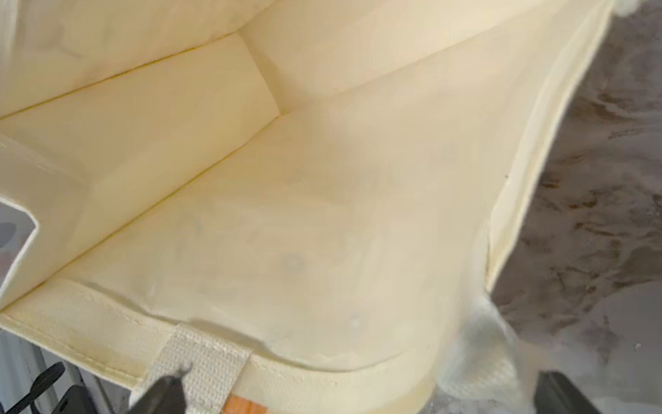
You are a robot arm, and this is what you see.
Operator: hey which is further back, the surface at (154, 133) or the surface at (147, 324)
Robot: The surface at (154, 133), I'd say.
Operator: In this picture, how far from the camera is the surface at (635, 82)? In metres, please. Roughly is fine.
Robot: Its depth is about 0.31 metres.
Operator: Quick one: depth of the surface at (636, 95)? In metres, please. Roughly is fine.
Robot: Depth: 0.30 metres.
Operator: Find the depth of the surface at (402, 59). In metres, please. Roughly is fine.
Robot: 0.33 metres from the camera.
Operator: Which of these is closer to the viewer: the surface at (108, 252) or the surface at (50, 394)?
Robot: The nearer one is the surface at (108, 252).
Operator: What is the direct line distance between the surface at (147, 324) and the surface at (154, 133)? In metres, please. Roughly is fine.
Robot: 0.12 metres or so.
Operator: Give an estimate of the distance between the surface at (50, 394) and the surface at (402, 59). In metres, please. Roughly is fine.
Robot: They're about 0.45 metres apart.
